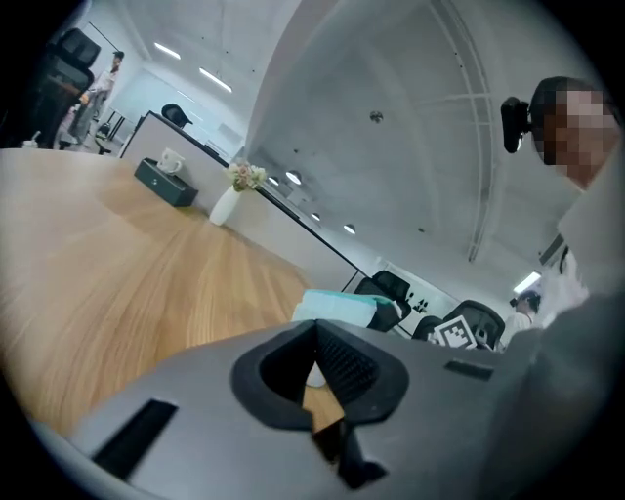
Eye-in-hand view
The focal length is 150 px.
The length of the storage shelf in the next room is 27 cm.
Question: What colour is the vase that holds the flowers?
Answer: White.

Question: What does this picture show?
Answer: It shows a gripper's view across a wooden table in an office, with a vase of flowers, a few other items, and people and chairs in the background.

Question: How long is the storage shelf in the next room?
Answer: The storage shelf in the next room is 27 cm long.

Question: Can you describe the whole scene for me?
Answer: A gripper is held over a wooden table in a bright, white-ceilinged office, seen through a wide-angle lens. On the table are a white vase of flowers, a dark green box with a white cup on it, and a pale teal item near the gripper. People and black office chairs are visible around the room.

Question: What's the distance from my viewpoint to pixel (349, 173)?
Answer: 4.11 metres.

